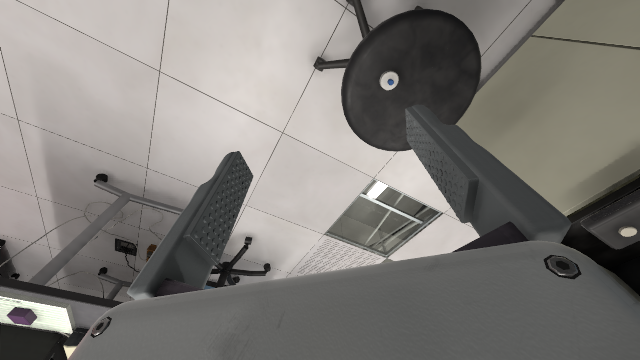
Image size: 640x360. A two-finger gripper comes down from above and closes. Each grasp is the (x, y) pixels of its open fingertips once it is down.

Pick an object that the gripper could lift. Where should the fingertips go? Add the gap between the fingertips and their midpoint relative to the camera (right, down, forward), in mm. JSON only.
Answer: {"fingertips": [[378, 91], [398, 69]], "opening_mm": 61, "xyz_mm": [156, -228, 515]}

